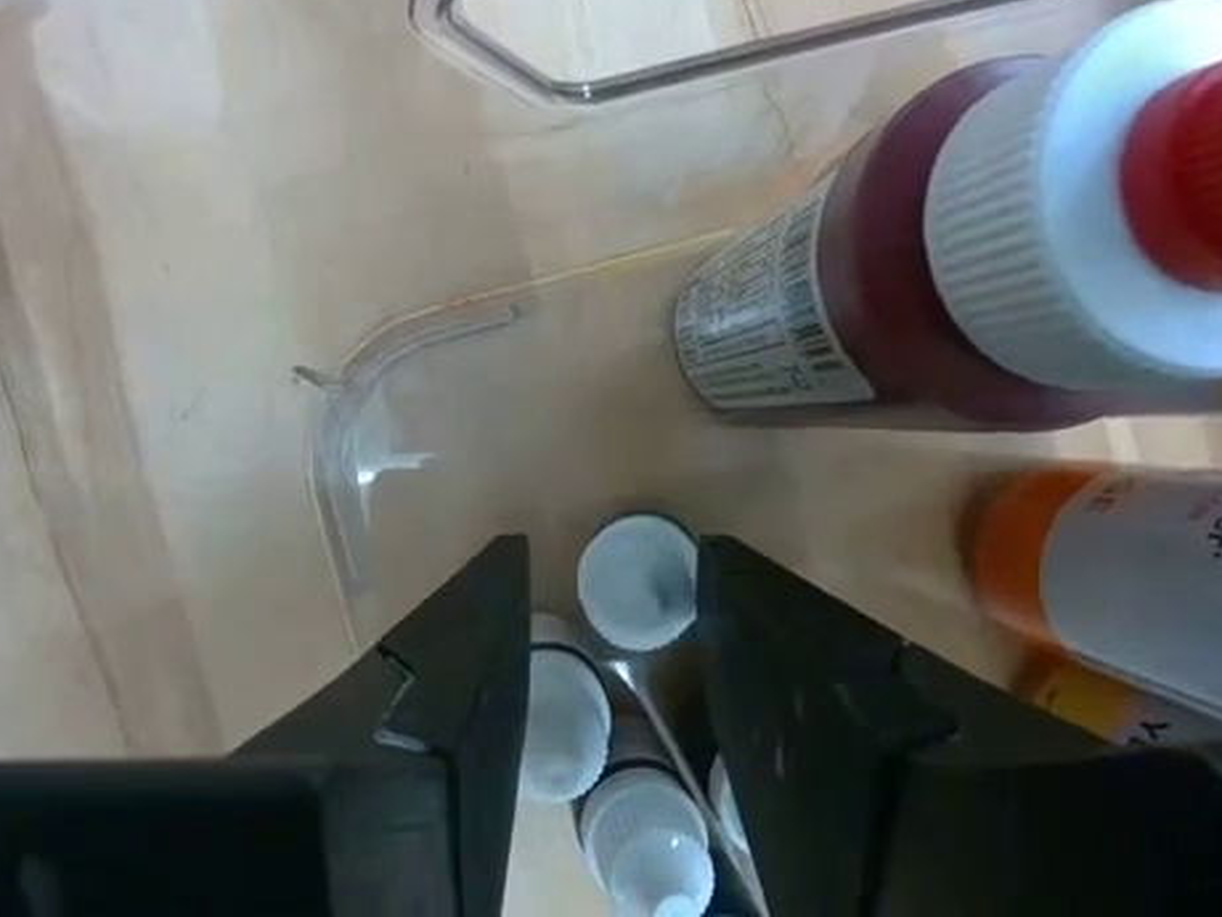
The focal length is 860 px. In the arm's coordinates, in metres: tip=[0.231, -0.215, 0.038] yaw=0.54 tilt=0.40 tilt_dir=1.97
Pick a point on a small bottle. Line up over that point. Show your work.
Small bottle: at (1202, 581)
Spot straight below the gripper: (609, 567)
Offset right in the image: about 0.075 m
Offset up in the image: about 0.001 m
Image right, in the arm's axes = (cos(yaw), sin(yaw)) = (cos(0.54), sin(0.54)) = (0.858, 0.514)
Image up, in the arm's axes = (-sin(yaw), cos(yaw)) = (-0.514, 0.858)
Move = offset right * image right + offset up * image up = 0.075 * (0.858, 0.514) + 0.001 * (-0.514, 0.858) = (0.064, 0.039) m
Target = tip + move = (0.231, -0.215) + (0.064, 0.039) = (0.295, -0.176) m
Distance to move = sqrt(0.064^2 + 0.039^2) = 0.075 m
Lined up already (within 0.02 m)? 0.075 >= 0.02, so no
